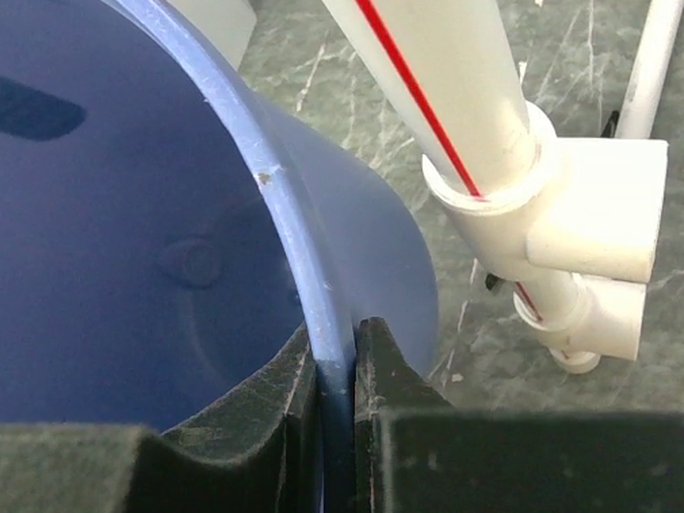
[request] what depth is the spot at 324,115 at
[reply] 60.1 centimetres or so.
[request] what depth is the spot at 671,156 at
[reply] 43.9 centimetres or so.
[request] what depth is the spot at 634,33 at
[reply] 48.5 centimetres or so.
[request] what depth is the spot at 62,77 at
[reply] 20.8 centimetres or so.
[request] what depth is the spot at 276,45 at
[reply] 66.3 centimetres or so.
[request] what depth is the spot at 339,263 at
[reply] 12.0 centimetres or so.
